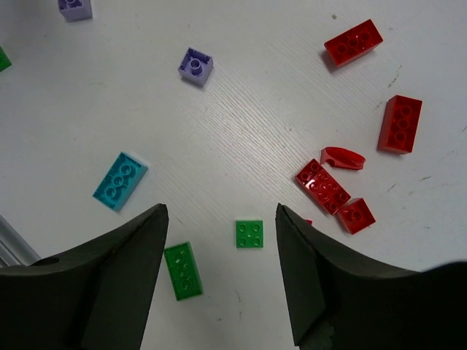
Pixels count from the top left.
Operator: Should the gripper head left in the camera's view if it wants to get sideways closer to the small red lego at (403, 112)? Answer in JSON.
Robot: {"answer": "no"}
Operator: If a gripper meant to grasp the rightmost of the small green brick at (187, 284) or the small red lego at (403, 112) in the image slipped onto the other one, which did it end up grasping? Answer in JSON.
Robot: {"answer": "the small green brick"}
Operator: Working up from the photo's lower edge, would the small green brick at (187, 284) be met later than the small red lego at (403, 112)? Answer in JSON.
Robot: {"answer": "no"}
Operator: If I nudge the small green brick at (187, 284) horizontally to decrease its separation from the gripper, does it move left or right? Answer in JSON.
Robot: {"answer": "right"}
